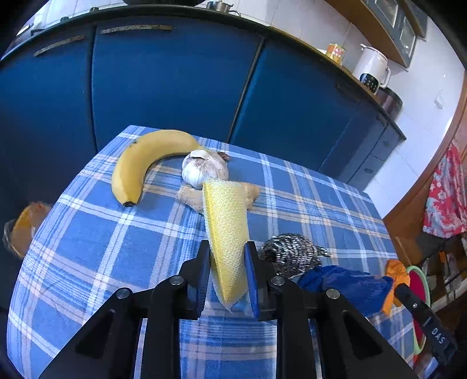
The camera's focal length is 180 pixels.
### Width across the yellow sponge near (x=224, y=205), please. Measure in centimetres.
Roughly 2.4 cm.

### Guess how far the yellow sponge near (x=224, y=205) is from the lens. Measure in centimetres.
Roughly 10.8 cm.

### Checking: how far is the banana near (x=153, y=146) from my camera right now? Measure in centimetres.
Roughly 19.9 cm.

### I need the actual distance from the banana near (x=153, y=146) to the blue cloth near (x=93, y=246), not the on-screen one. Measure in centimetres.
Roughly 13.4 cm.

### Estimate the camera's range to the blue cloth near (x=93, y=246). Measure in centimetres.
Roughly 12.4 cm.

